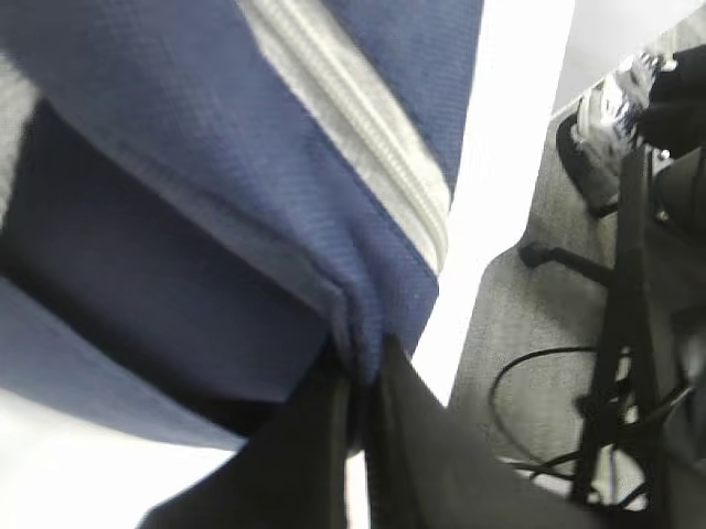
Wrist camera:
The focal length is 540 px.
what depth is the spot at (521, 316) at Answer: 1.236 m
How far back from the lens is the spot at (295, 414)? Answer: 0.083 m
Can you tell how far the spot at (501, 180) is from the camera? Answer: 0.389 m
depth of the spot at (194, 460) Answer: 0.235 m
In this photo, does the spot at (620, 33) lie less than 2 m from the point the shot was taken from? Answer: yes
